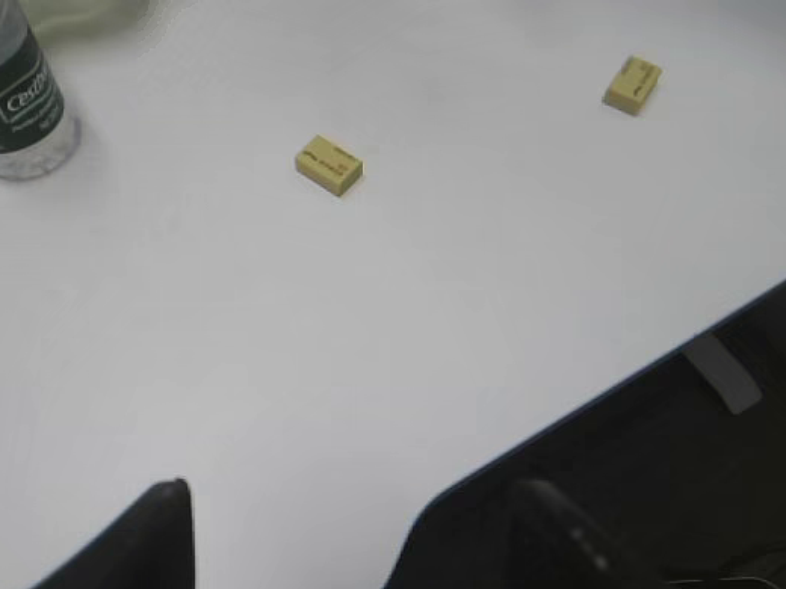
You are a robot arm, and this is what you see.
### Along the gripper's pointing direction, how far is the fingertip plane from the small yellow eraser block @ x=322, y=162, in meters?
0.309

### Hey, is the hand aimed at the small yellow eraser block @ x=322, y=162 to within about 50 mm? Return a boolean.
True

